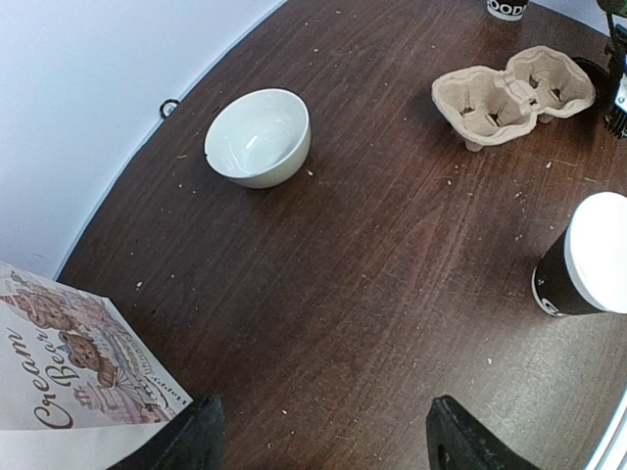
Does the white bowl seen at [257, 137] lie left or right of the jaws? Reply in plain English.
Answer: From what I can see, left.
I need the approach-axis distance from the fingertips to the white paper bag seen at [69, 377]. Reply in plain English.
Answer: 57 mm along the approach axis.
how far left-right is the white paper bag seen at [69, 377] relative to the hand
Reply in plain English.
Answer: Around 186 mm to the left.
How far in front of the end effector tip, along its axis, is the white bowl seen at [257, 137]? Reply in plain English.
Answer: Approx. 322 mm.
What vertical jog, in the tool frame, puts the fingertips in line with the white bowl seen at [257, 137]? Reply in plain English.
Answer: A correction of 50 mm up.
